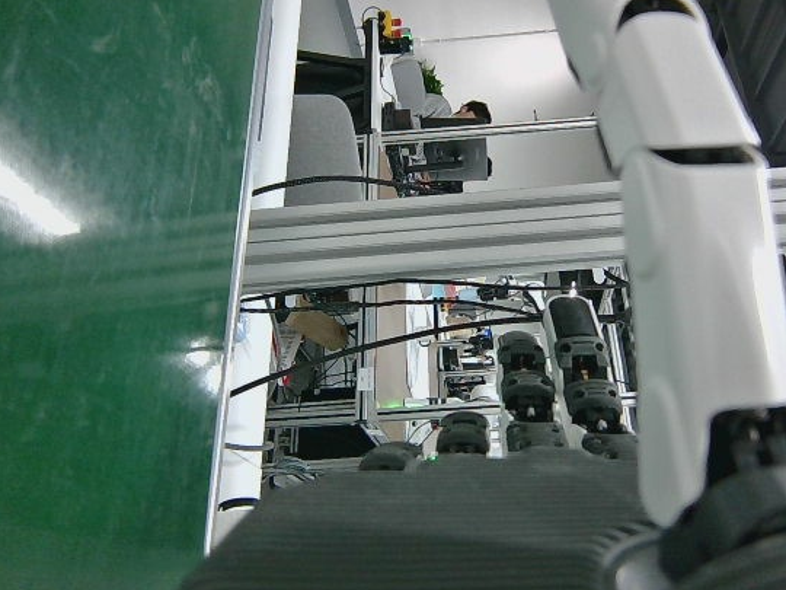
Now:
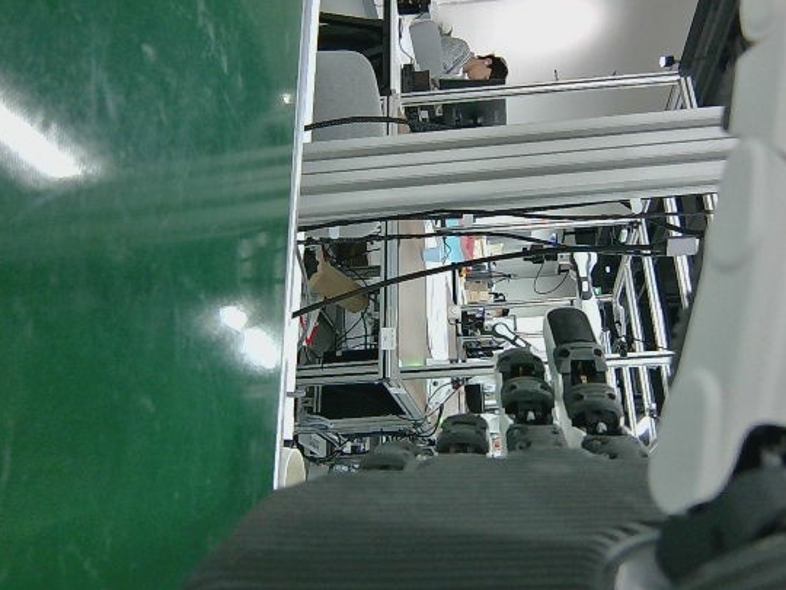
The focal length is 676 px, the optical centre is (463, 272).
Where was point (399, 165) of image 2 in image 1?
[352, 233]
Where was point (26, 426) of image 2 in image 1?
out of view
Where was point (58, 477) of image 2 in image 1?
out of view
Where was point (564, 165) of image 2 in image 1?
[519, 235]
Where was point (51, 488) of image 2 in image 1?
out of view
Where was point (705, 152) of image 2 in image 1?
hidden
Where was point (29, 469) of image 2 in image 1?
out of view
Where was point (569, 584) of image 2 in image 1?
on the gripper
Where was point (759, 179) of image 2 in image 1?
moved
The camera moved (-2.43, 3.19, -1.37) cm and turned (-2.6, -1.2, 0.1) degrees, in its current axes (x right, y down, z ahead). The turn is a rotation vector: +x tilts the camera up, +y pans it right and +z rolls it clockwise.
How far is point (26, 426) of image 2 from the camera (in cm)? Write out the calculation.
Same point in image 1: out of view, so can't triangulate
Depth by eye ~ 14.0 cm
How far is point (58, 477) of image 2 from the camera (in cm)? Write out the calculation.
Same point in image 1: out of view, so can't triangulate
Depth by eye ~ 15.0 cm
